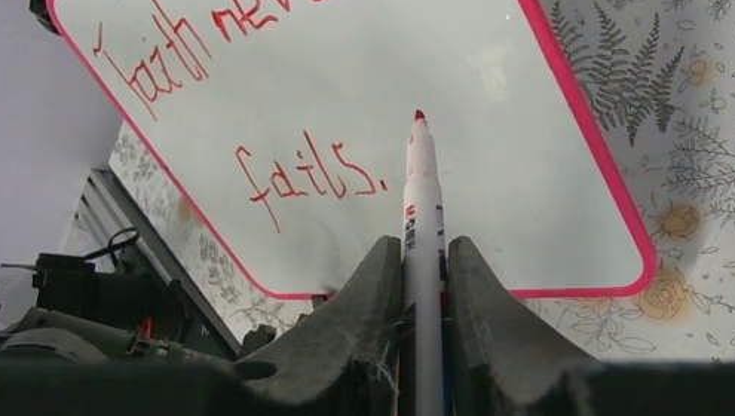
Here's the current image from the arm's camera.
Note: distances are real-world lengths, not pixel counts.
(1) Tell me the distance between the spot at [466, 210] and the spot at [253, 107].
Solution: 14.6 centimetres.
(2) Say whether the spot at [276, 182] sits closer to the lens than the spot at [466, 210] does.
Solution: No.
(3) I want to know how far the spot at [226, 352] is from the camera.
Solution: 63.2 centimetres.
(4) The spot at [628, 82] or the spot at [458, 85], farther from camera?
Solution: The spot at [628, 82].
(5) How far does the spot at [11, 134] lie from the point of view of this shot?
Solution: 90.4 centimetres.
